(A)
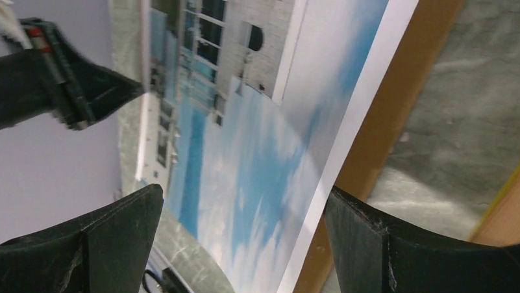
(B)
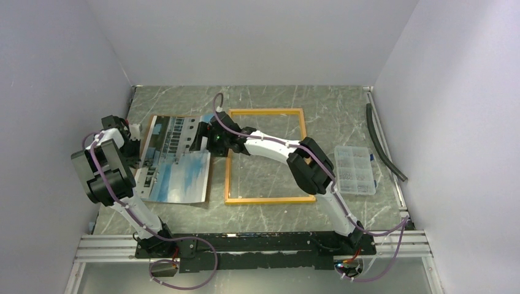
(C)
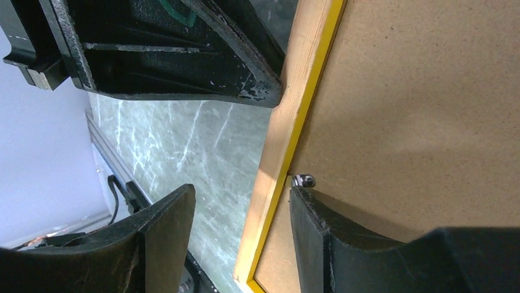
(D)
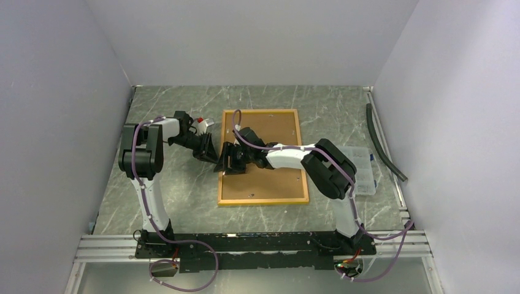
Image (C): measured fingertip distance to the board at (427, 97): 9.3 cm
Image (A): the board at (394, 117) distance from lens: 15.4 cm
